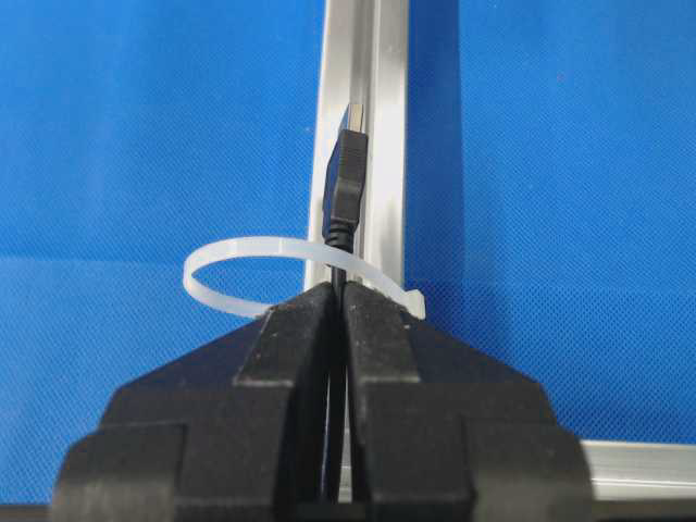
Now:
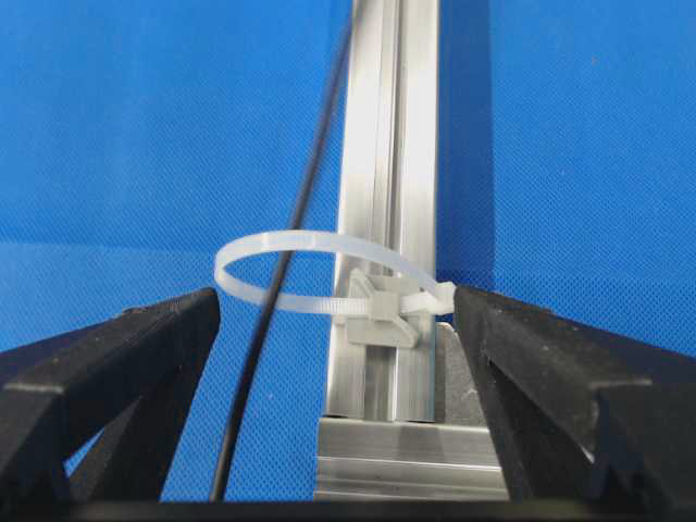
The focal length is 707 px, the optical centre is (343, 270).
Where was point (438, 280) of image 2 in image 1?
[406, 288]
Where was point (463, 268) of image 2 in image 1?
[434, 278]
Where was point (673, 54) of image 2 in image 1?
[636, 72]
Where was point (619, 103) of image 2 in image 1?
[584, 119]
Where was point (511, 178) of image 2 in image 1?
[480, 191]
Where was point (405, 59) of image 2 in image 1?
[375, 75]
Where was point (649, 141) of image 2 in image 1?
[614, 155]
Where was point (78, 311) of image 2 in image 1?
[52, 324]
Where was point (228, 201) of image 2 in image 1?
[203, 215]
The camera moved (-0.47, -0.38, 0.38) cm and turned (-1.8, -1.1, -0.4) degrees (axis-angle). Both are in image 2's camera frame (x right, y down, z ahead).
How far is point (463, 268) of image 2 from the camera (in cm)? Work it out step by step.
Same point in image 1: (434, 278)
Lens distortion: small
Corrected for the turn = (434, 278) rotated by (1.8, 1.1, 0.4) degrees = (448, 256)
Parallax in x = 448 - 463 = -15 px
Pixels from centre = 448 - 343 = 105 px
Depth = (focal length * move right - pixels from centre * move ahead) / parallax = (707 * (-0.47) - 105 * 0.38) / (-15) = (-332.29 - 39.9) / (-15) = -372.19 / (-15) = 24.8 cm
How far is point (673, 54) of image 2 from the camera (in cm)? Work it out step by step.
Same point in image 1: (636, 72)
Lens distortion: small
Corrected for the turn = (636, 72) rotated by (1.8, 1.1, 0.4) degrees = (656, 48)
Parallax in x = 656 - 673 = -17 px
Pixels from centre = 656 - 343 = 313 px
Depth = (focal length * move right - pixels from centre * move ahead) / parallax = (707 * (-0.47) - 313 * 0.38) / (-17) = (-332.29 - 118.94) / (-17) = -451.23 / (-17) = 26.5 cm
